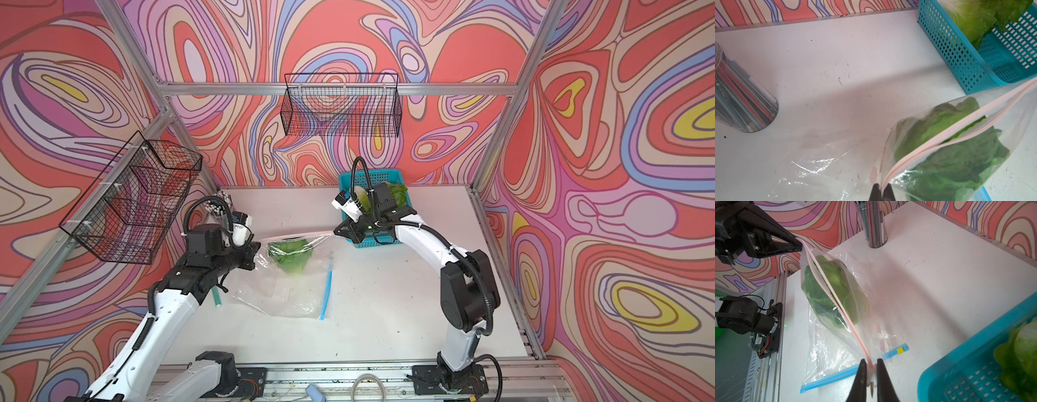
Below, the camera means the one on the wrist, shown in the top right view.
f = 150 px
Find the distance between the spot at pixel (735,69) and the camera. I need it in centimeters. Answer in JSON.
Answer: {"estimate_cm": 21.4}
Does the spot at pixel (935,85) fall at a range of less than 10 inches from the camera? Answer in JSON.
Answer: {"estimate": false}
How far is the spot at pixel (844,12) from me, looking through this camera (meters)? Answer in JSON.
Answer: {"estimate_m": 0.492}
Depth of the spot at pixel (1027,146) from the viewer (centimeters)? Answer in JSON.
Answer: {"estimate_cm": 32.1}
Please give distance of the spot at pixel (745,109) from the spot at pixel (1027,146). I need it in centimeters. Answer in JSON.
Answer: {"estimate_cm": 55.5}
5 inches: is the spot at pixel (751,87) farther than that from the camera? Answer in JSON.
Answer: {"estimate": true}
